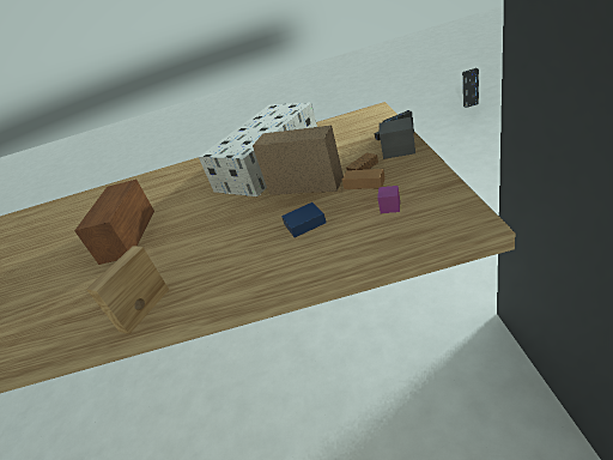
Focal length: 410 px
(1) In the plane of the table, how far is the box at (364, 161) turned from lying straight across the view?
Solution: 43 degrees
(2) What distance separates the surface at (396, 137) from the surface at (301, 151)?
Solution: 17.3cm
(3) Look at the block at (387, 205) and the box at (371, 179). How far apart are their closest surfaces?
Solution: 4.1cm
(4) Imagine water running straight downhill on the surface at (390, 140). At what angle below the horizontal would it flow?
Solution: 90 degrees
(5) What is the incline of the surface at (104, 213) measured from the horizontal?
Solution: 0 degrees
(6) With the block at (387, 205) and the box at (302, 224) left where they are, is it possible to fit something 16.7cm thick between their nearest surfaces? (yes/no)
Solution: no
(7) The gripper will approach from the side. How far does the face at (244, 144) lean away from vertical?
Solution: 90 degrees
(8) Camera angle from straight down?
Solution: 56 degrees
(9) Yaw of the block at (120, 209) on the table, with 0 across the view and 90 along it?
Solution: 88 degrees
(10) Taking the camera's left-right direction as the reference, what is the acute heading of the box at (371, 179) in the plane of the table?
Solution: 20 degrees
